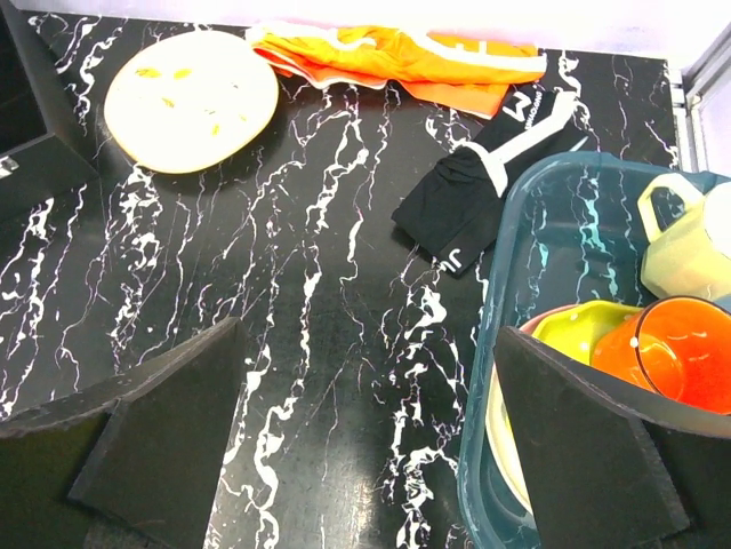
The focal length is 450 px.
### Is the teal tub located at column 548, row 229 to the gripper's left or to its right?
Right.

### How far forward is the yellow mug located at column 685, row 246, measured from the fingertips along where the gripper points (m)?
0.175 meters.

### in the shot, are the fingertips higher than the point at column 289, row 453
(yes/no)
Yes.

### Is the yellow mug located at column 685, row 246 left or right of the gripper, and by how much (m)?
0.265 meters right.

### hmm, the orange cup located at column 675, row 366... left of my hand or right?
Right.

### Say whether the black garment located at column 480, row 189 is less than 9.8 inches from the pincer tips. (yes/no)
No.

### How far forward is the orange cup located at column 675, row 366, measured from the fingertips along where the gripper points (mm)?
107 millimeters.

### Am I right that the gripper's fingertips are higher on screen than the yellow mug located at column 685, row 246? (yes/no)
No.

